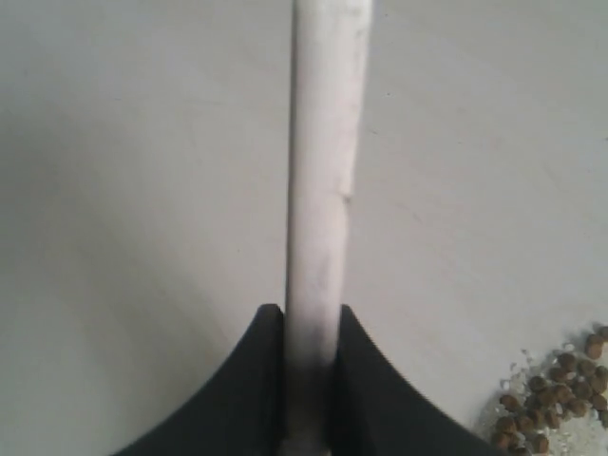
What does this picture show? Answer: A pale rod runs down the middle of the view over a grey surface, with a cluster of small brown pieces in the lower right corner.
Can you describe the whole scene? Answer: A smooth, pale rod runs from the top edge to the bottom, in front of a plain grey surface. A dark shape, probably the gripper, sits around its lower end. In the bottom right corner there is a group of small, roundish brown pieces with some tiny crumbs or specks beside them.
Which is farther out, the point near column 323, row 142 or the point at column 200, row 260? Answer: The point at column 200, row 260
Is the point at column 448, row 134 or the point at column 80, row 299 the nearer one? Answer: The point at column 80, row 299
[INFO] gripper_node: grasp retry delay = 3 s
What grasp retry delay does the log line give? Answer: 3 s
